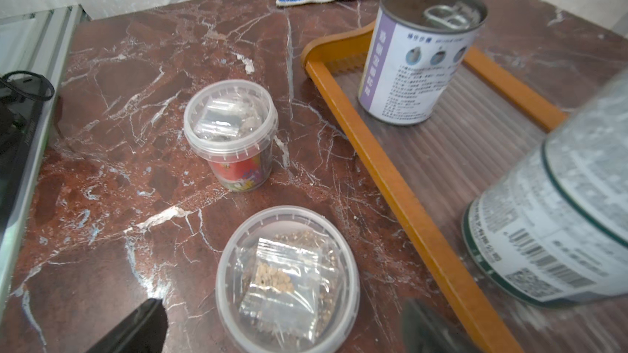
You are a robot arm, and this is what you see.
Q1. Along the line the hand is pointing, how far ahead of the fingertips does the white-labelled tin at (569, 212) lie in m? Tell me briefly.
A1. Estimated 0.03 m.

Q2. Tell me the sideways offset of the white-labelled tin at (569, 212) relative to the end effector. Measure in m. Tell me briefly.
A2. Maybe 0.12 m right.

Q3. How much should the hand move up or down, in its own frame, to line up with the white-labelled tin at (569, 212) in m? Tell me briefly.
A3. You need 0.02 m up.

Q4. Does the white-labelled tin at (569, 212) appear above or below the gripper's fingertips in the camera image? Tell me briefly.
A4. The white-labelled tin at (569, 212) appears above the gripper's fingertips in the camera image.

